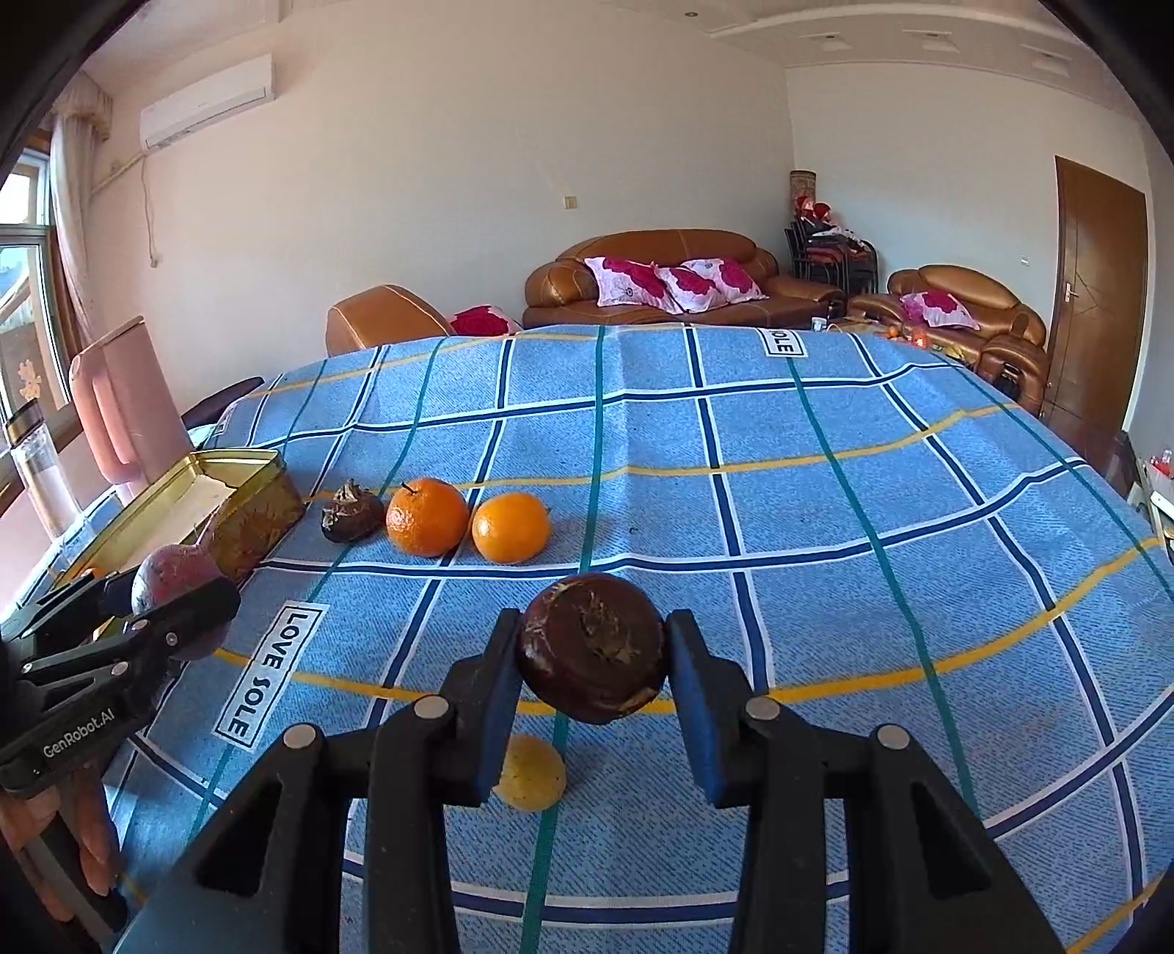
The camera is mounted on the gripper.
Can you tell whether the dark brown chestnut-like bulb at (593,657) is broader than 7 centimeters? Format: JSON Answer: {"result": false}
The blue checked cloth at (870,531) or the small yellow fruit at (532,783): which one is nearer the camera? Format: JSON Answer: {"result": "small yellow fruit"}
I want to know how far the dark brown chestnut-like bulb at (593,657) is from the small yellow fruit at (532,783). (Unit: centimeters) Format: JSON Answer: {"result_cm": 5.6}
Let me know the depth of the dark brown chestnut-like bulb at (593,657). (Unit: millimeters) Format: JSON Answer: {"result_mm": 100}
